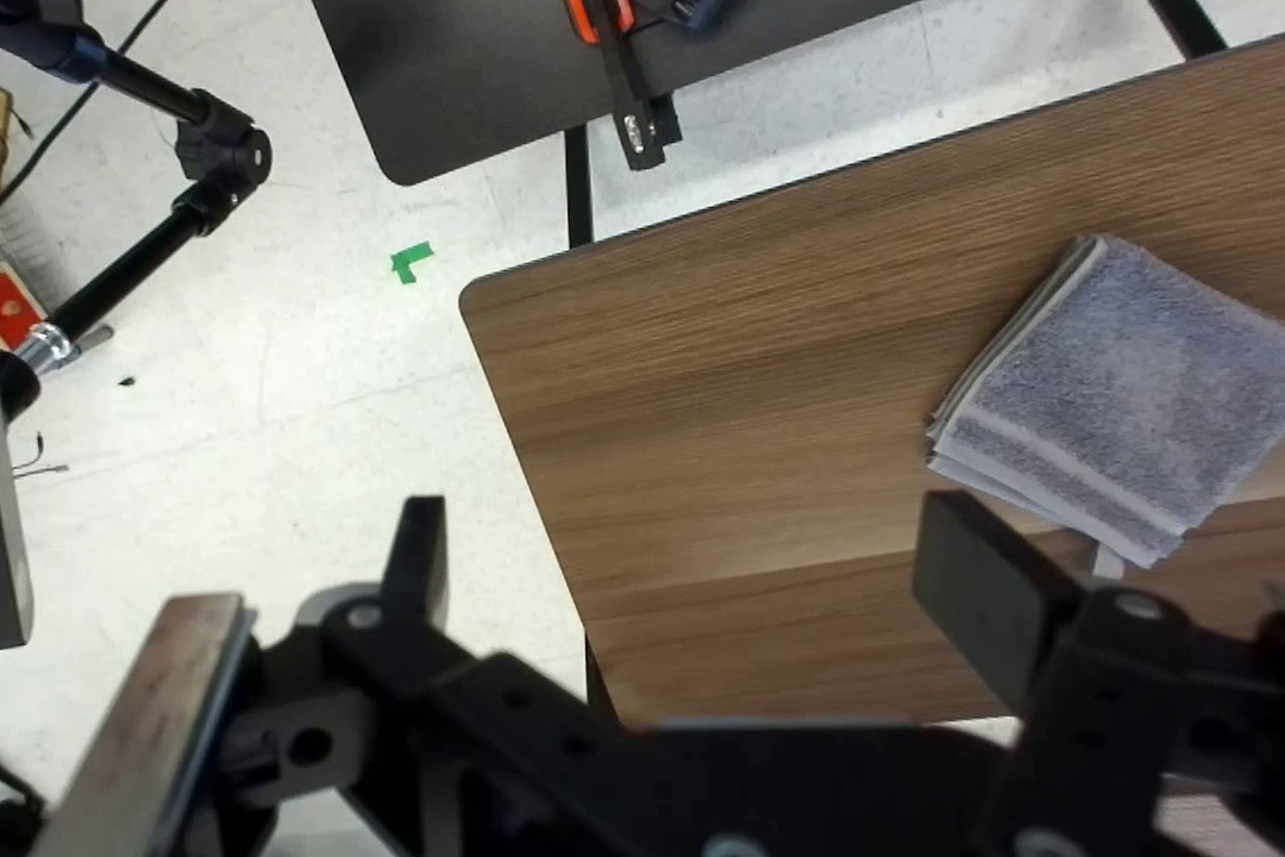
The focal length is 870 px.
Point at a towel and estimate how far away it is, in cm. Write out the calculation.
Pixel: (1134, 393)
Opposite edges: (1059, 524), (1190, 276)
Size in the image = √((1190 - 1059)² + (524 - 276)²) = 280 px
True size ≈ 17.9 cm
Depth = focal length × true size / size in the image = 870 × 17.9 / 280 = 55.6 cm
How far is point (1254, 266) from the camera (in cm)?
52.8
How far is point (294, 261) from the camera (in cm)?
155.6
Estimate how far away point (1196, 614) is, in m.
0.64
